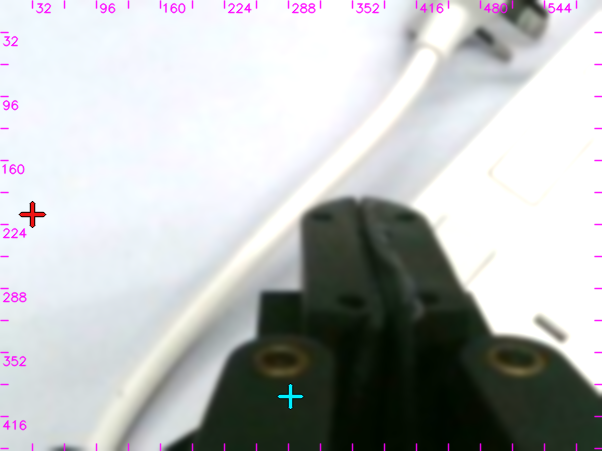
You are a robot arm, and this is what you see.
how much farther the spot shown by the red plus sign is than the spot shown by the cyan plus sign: 0.117 m
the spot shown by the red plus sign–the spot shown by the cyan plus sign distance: 0.138 m
